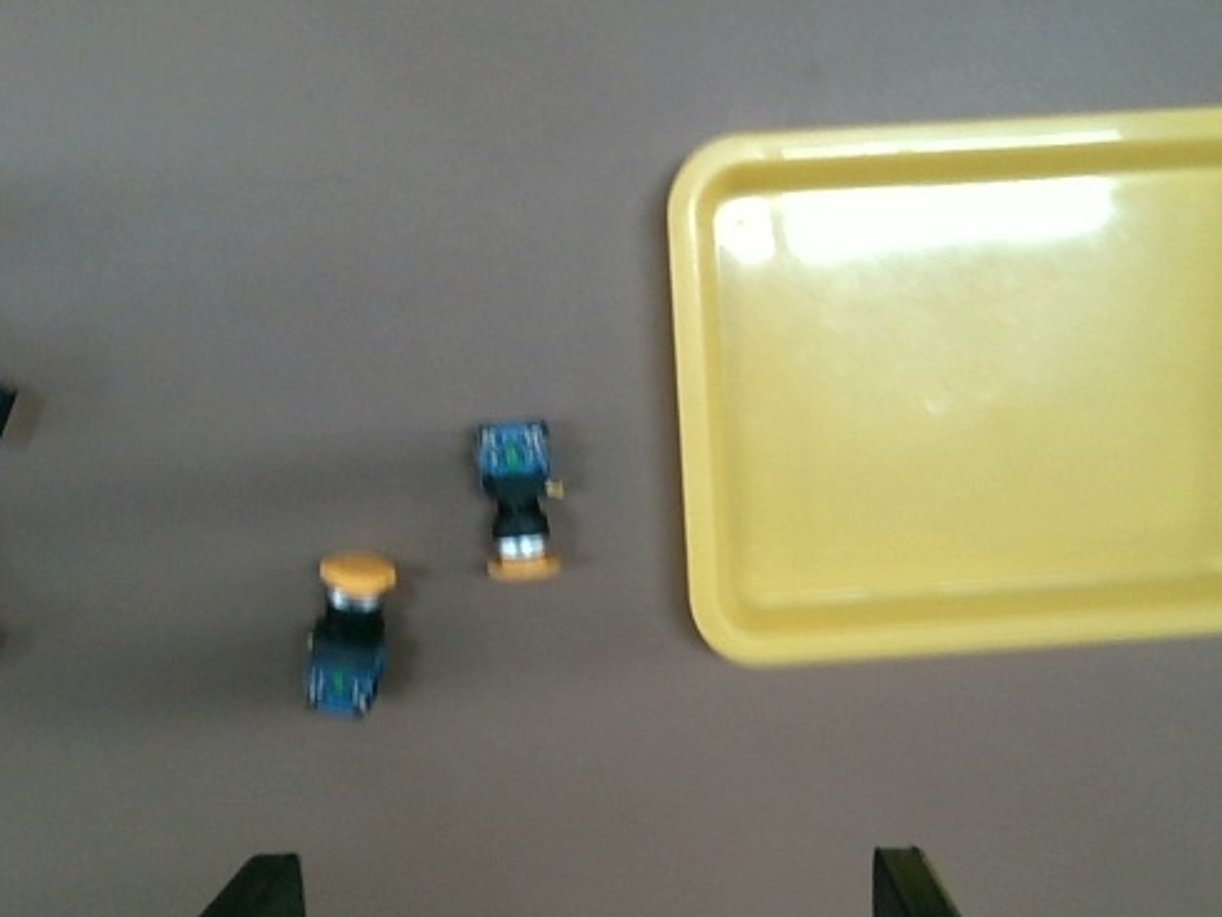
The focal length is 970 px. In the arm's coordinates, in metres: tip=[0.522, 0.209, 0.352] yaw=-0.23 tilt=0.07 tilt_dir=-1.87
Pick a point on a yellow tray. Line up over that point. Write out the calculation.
Yellow tray: at (1005, 366)
Where the gripper would land: (629, 500)
Offset right in the picture ~ 0.197 m
Offset up in the picture ~ 0.070 m
Picture right, in the arm's axes = (cos(yaw), sin(yaw)) = (cos(-0.23), sin(-0.23)) = (0.974, -0.228)
Picture up, in the arm's axes = (-sin(yaw), cos(yaw)) = (0.228, 0.974)
Move = offset right * picture right + offset up * picture up = 0.197 * (0.974, -0.228) + 0.070 * (0.228, 0.974) = (0.208, 0.023) m
Target = tip + move = (0.522, 0.209) + (0.208, 0.023) = (0.730, 0.232) m
Distance to move = sqrt(0.208**2 + 0.023**2) = 0.209 m
Lined up already (within 0.02 m)? 0.209 >= 0.02, so no
